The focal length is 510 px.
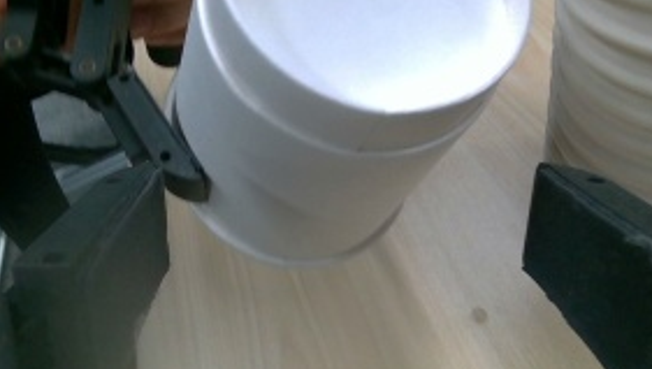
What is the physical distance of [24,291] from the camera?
0.062m

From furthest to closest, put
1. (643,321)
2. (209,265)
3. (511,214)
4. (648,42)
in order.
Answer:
(209,265) > (511,214) > (648,42) > (643,321)

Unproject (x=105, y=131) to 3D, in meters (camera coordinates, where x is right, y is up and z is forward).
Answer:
(-0.580, 0.141, 1.292)

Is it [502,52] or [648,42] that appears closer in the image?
[502,52]

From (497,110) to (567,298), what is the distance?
0.197m

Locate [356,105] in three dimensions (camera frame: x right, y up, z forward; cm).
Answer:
(0.5, 1.3, 8.4)

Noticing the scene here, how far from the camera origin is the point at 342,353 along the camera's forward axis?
21.4 centimetres

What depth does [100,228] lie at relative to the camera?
72 mm

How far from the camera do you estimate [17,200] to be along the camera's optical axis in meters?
0.407

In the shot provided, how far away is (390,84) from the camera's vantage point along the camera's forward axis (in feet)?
0.290

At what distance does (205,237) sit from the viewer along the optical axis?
0.273m

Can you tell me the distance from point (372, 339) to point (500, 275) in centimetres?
6.0

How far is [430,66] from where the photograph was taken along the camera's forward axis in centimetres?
9.1

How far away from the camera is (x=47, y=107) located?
1442mm

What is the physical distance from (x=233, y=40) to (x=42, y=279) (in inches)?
1.92

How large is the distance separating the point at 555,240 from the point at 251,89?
0.061m

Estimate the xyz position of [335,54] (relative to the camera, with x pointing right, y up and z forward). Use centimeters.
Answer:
(0.2, 2.3, 8.8)

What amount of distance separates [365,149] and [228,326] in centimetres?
16.7

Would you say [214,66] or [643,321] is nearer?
[643,321]

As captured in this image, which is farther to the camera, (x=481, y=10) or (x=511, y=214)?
(x=511, y=214)

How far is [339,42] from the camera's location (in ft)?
0.293

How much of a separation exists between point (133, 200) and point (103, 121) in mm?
1373

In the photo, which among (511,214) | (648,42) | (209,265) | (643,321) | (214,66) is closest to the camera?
(643,321)
